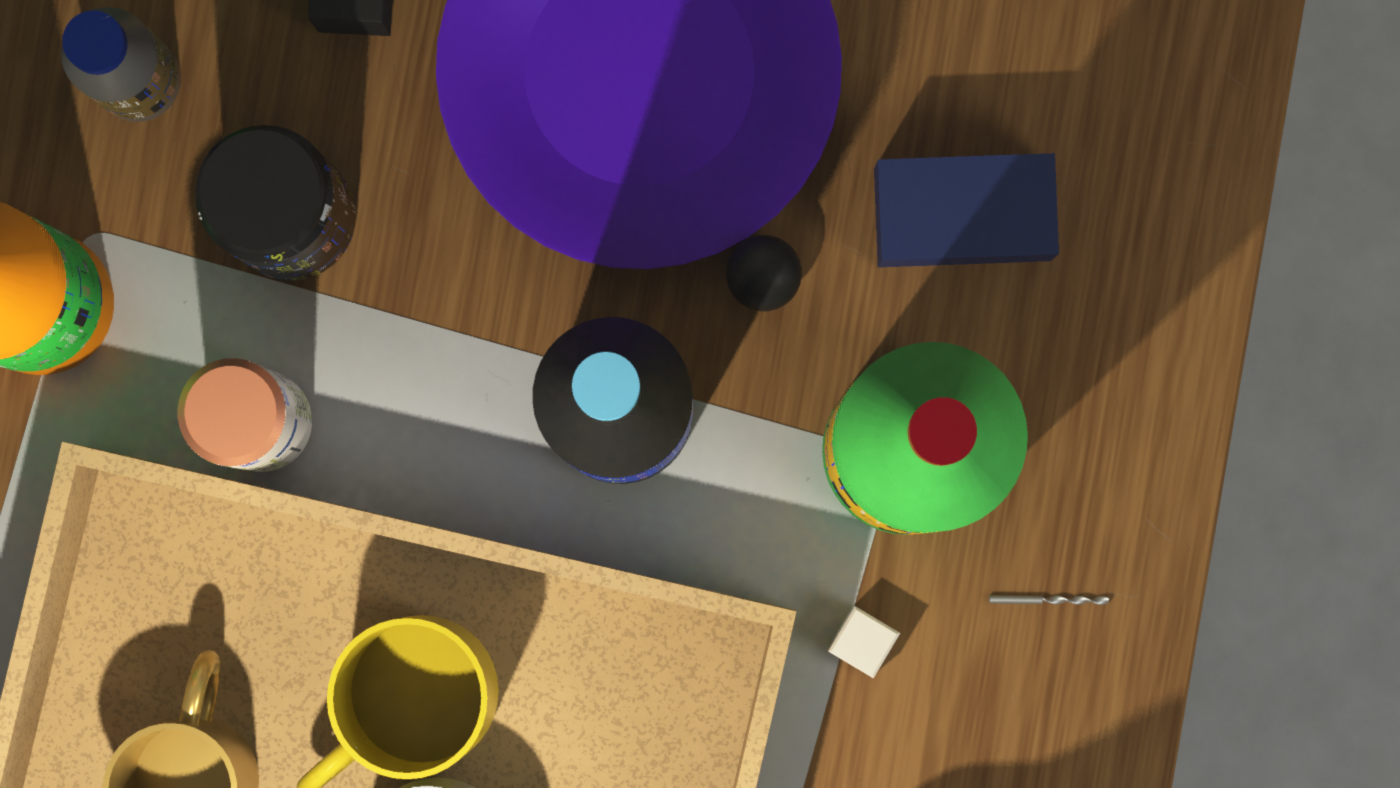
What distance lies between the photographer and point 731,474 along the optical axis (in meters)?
1.99

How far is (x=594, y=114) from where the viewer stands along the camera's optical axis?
1996 millimetres

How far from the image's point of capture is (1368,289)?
2935 millimetres

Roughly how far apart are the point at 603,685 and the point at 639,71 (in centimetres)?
32.2

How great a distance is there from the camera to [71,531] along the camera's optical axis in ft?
6.39

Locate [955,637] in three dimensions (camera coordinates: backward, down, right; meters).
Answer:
(-1.988, 0.127, 0.134)

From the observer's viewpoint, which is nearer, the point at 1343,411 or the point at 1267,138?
the point at 1267,138

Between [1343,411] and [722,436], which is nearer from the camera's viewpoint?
[722,436]

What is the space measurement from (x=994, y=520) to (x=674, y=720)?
7.77 inches

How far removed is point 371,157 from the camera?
6.560ft

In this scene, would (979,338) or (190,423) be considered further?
(979,338)

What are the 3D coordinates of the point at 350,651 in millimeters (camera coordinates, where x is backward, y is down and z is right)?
(-1887, 128, -173)

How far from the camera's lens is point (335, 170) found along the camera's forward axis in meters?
1.94

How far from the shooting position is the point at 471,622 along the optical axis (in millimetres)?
1985

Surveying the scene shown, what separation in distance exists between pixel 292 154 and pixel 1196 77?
48.6 centimetres

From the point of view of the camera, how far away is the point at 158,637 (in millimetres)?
1985

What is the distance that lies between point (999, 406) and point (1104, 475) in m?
0.27
